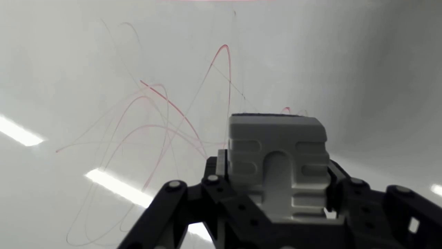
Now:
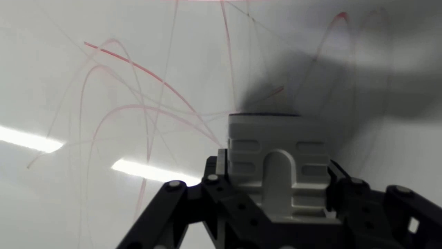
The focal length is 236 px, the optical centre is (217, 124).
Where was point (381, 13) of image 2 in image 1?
[306, 112]
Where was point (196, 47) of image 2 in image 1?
[210, 102]
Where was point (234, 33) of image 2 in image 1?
[233, 101]
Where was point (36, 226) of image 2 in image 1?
[37, 202]
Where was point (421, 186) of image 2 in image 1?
hidden
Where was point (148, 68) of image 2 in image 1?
[177, 106]
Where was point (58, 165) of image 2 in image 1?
[84, 155]
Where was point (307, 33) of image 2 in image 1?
[271, 112]
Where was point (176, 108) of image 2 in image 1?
[188, 134]
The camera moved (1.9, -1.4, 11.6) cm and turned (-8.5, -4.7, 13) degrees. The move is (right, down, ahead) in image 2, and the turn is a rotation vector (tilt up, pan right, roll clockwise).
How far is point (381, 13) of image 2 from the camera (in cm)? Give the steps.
Match in image 1: (306, 112)
Lens distortion: small
With the camera's turn undone = (306, 112) rotated by (8.5, 4.7, -13) degrees = (322, 52)
Parallax in x = 322 - 381 = -59 px
Pixels from centre = 322 - 217 = 105 px
Depth = (focal length * move right - pixels from centre * move ahead) / parallax = (236 * 1.9 - 105 * 11.6) / (-59) = (448.4 - 1218) / (-59) = -769.6 / (-59) = 13.0 cm
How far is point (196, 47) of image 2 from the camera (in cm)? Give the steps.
Match in image 1: (210, 102)
Lens distortion: small
With the camera's turn undone = (210, 102) rotated by (8.5, 4.7, -13) degrees = (220, 66)
Parallax in x = 220 - 196 = 24 px
Pixels from centre = 220 - 217 = 3 px
Depth = (focal length * move right - pixels from centre * move ahead) / parallax = (236 * 1.9 - 3 * 11.6) / 24 = (448.4 - 34.8) / 24 = 413.6 / 24 = 17.2 cm
